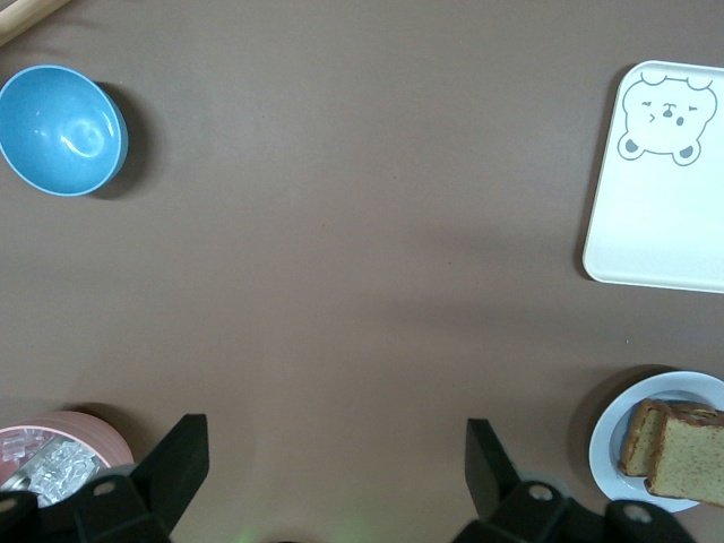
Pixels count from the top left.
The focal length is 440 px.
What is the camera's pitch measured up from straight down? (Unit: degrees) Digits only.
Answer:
12
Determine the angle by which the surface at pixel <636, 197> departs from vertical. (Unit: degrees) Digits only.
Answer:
90
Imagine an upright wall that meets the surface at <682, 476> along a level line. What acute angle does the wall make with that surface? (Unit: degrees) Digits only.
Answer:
73
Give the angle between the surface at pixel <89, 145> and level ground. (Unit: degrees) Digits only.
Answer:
4
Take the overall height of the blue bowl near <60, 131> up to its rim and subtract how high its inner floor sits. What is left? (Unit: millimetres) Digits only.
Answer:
37
